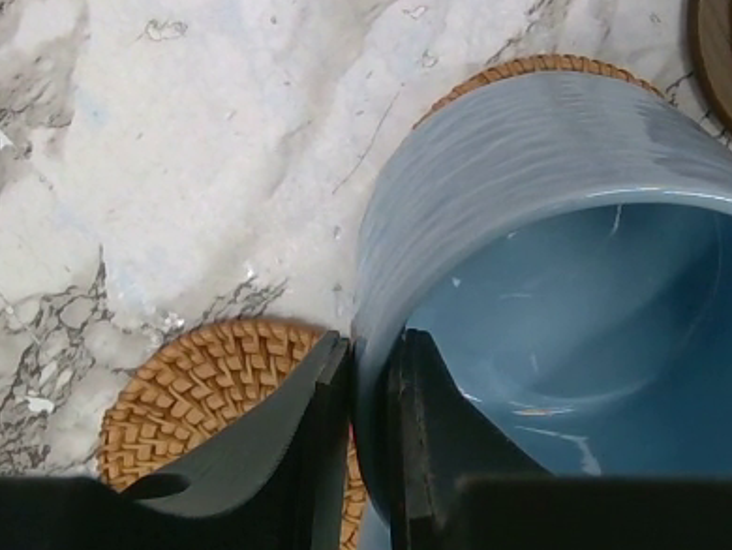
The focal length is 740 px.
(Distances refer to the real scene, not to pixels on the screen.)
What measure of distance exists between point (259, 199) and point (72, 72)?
2.64 inches

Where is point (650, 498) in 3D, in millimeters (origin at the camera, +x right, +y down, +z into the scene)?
(13, 10, 33)

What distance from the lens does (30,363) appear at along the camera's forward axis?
0.802ft

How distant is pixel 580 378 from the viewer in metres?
0.201

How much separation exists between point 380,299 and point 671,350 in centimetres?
10.2

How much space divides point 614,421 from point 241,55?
14.6 cm

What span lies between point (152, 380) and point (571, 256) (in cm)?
13.4

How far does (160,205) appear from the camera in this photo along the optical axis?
0.746 ft

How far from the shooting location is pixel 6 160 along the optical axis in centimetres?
23.0

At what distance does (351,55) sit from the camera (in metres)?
0.210

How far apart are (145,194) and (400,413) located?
6.01 inches

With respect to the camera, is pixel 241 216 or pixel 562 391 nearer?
pixel 562 391

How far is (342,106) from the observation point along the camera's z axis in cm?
21.4

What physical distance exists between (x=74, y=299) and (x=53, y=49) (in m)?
0.076

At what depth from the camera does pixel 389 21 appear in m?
0.207

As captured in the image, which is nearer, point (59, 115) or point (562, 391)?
point (562, 391)

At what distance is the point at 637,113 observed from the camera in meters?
0.148

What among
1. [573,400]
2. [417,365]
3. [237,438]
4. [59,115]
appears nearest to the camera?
[237,438]

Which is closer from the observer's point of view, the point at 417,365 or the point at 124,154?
the point at 417,365

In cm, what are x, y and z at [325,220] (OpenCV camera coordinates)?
(-1.2, -1.6, 22.2)

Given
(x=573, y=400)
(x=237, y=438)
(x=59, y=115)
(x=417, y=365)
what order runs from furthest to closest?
(x=59, y=115), (x=573, y=400), (x=417, y=365), (x=237, y=438)

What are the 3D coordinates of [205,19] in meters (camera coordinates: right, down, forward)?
(-0.046, -0.074, 0.213)

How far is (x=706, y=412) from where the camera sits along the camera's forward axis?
16.9cm
